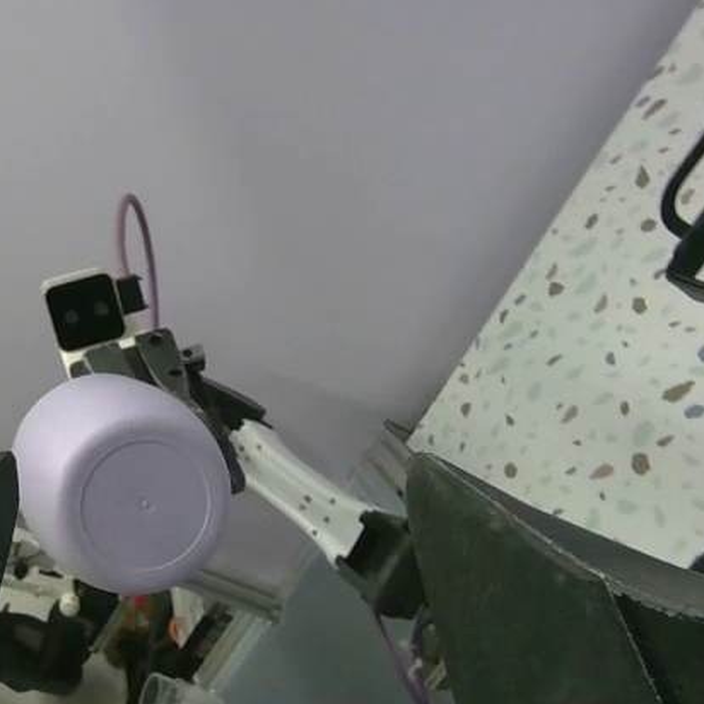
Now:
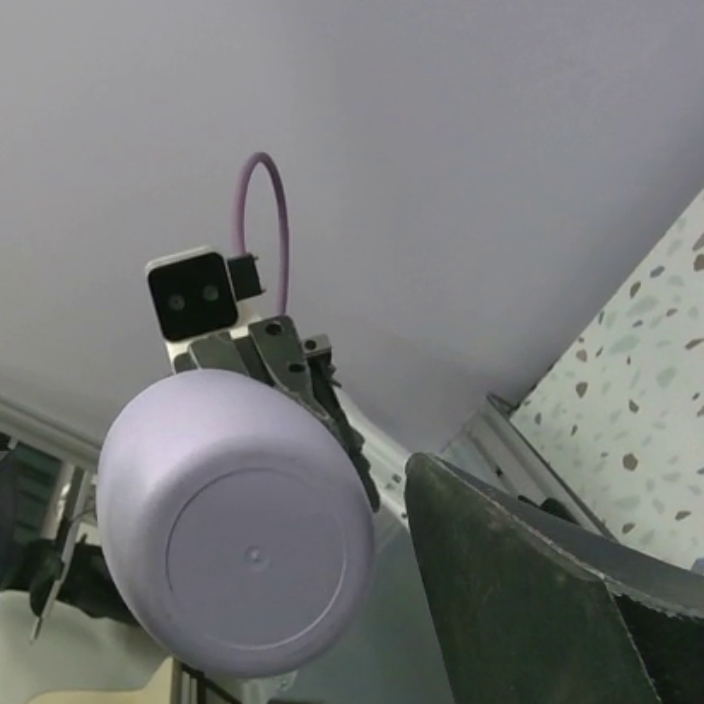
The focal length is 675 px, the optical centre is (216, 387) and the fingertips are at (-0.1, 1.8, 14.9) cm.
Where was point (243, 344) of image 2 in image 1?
[130, 352]
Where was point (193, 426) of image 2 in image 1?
[96, 411]
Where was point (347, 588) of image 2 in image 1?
[211, 523]
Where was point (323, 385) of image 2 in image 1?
[197, 387]
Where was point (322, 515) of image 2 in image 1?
[192, 473]
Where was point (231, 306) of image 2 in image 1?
[119, 320]
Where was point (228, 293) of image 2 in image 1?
[116, 308]
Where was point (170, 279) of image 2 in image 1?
[65, 296]
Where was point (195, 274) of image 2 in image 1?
[87, 292]
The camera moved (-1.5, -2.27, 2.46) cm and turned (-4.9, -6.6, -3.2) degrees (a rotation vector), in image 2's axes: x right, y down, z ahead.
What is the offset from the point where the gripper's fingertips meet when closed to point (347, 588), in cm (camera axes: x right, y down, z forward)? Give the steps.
Same point in image 1: (211, 523)
Lens distortion: small
Without the rotation = (211, 523) rotated by (4.9, 6.6, 3.2) degrees = (283, 466)
Parallax in y = 466 − 588 = -122 px
Pixels from centre = 466 − 387 = 79 px
Depth = (focal length × move down − pixels from centre × move ahead) / parallax = (675 × (-2.27) − 79 × 2.46) / (-122) = (-1532.25 − 194.34) / (-122) = -1726.59 / (-122) = 14.2 cm
Right of the camera = (x − centre x) × depth / focal length = (347 − 216) × 14.2 / 675 = 2.8 cm
Down from the camera = (y − centre y) × depth / focal length = (588 − 387) × 14.2 / 675 = 4.2 cm
Offset = (right, down, depth) − fingertips = (2.8, 4.2, 14.2) − (-0.1, 1.8, 14.9) = (2.9, 2.4, -0.7) cm
Between the fingers? maybe
